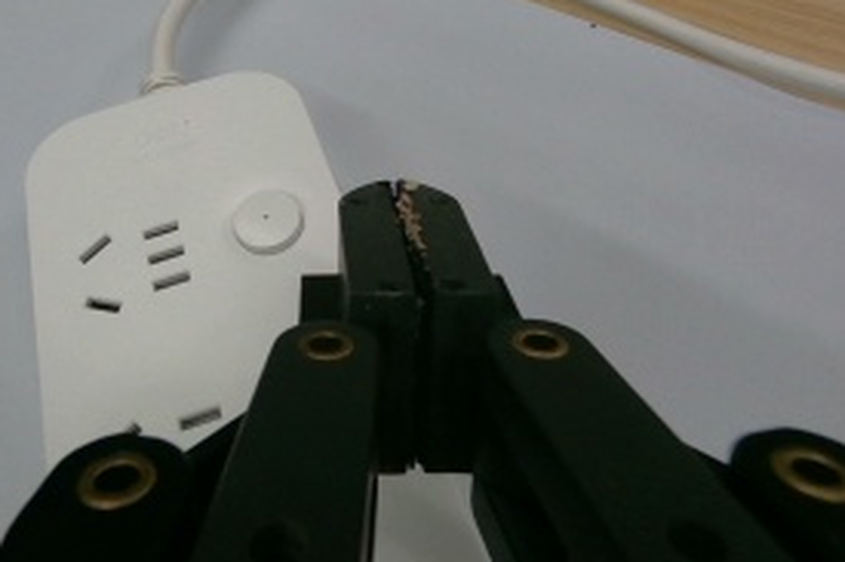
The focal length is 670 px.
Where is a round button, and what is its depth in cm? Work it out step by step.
Position in the image: (268, 213)
Opposite edges: (235, 222), (302, 222)
Apparent span = 302 - 235 = 67 px
Physical span ≈ 1.4 cm
Depth = focal length * physical span / apparent span = 670 * 1.4 / 67 = 14.0 cm
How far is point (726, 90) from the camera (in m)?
0.189
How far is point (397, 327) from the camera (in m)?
0.078
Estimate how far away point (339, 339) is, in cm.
7.2
